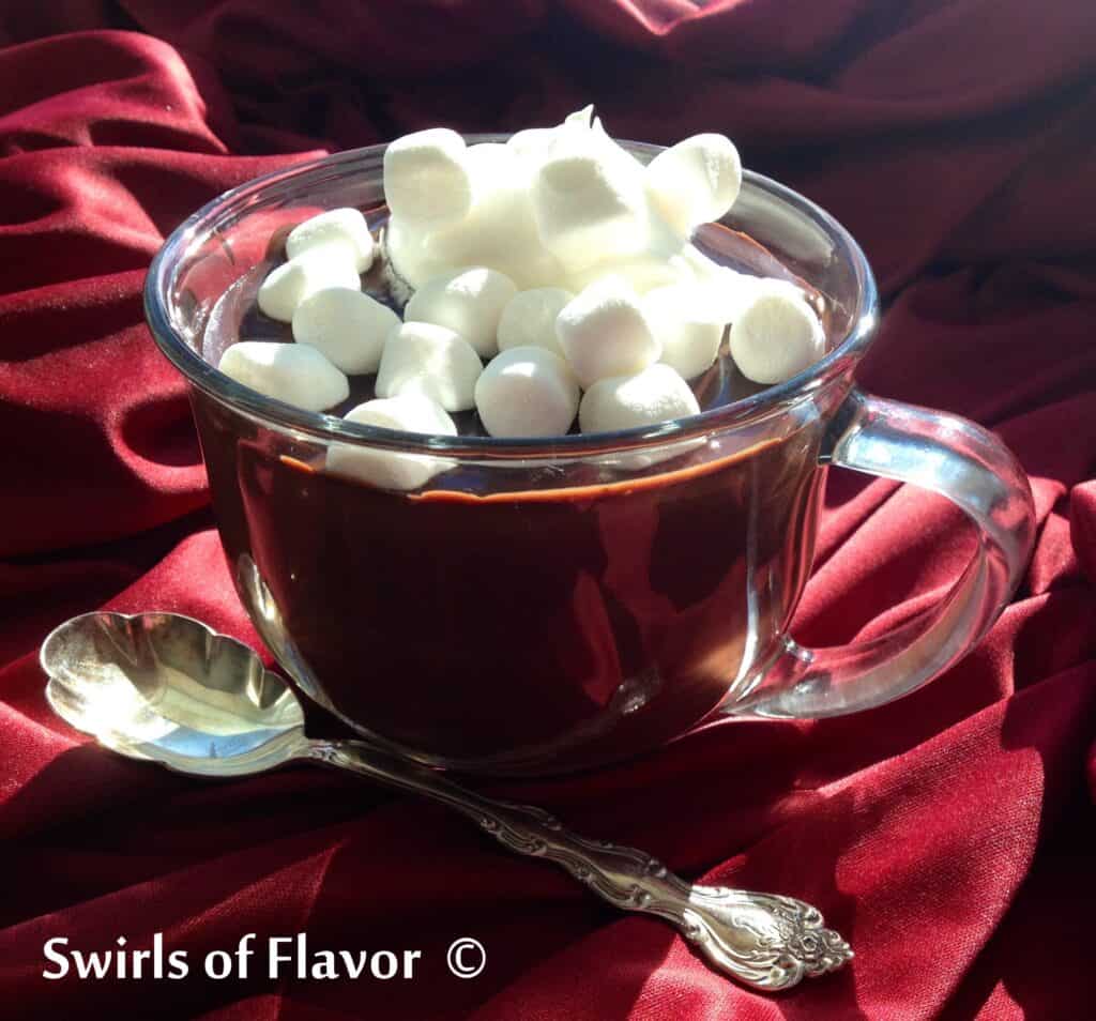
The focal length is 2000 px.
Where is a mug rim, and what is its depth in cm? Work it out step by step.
Pixel: (489, 446)
Edge pixels: (149, 325), (856, 359)
Size in the image = √((856 − 149)² + (359 − 325)²) = 708 px
Actual size ≈ 10.0 cm
Distance from the camera = focal length × actual size ÷ size in the image = 2000 × 10.0 ÷ 708 = 28.2 cm
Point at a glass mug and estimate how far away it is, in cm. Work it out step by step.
Pixel: (566, 524)
Edge pixels: (212, 478), (1014, 577)
Size in the image = √((1014 − 212)² + (577 − 478)²) = 808 px
Actual size ≈ 12.2 cm
Distance from the camera = focal length × actual size ÷ size in the image = 2000 × 12.2 ÷ 808 = 30.2 cm
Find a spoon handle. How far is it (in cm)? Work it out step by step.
Pixel: (633, 881)
Edge pixels: (317, 741), (834, 969)
Size in the image = √((834 − 317)² + (969 − 741)²) = 565 px
Actual size ≈ 8.9 cm
Distance from the camera = focal length × actual size ÷ size in the image = 2000 × 8.9 ÷ 565 = 31.5 cm
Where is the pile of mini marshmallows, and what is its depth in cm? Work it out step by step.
Pixel: (527, 291)
Edge pixels: (228, 349), (789, 283)
Size in the image = √((789 − 228)² + (349 − 283)²) = 565 px
Actual size ≈ 8.6 cm
Distance from the camera = focal length × actual size ÷ size in the image = 2000 × 8.6 ÷ 565 = 30.4 cm
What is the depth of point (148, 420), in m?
0.410
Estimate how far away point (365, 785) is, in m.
0.337
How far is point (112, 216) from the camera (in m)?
0.451
